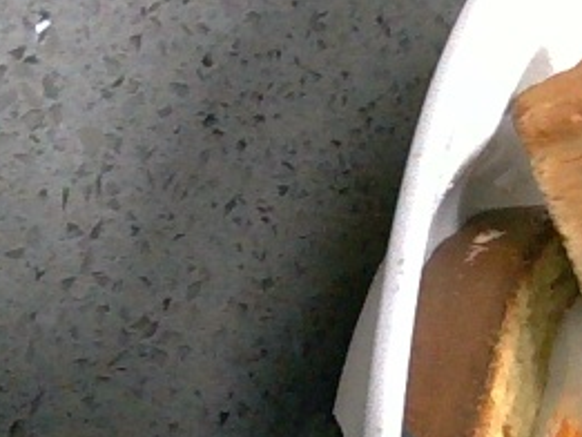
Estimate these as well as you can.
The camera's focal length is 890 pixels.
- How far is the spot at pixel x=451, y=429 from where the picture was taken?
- Approx. 12 cm
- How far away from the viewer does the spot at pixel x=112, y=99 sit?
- Approx. 11 cm
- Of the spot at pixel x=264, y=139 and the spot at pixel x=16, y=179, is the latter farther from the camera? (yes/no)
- No
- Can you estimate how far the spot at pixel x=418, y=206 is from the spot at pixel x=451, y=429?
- Approx. 4 cm
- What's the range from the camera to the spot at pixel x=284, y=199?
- Approx. 13 cm
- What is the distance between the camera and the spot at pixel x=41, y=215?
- Approx. 10 cm
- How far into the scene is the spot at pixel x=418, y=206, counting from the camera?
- Approx. 10 cm
